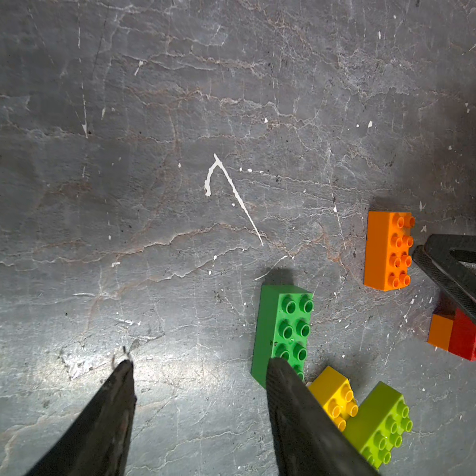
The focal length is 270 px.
> In a photo editor, should I drag the orange brick at pixel (x=390, y=240) right or left to bring it horizontally closer to the green lego brick at pixel (x=286, y=306)?
Left.
> Sharing only one half of the picture, right or left, which half would mostly leave out the orange brick at pixel (x=390, y=240)?
Left.
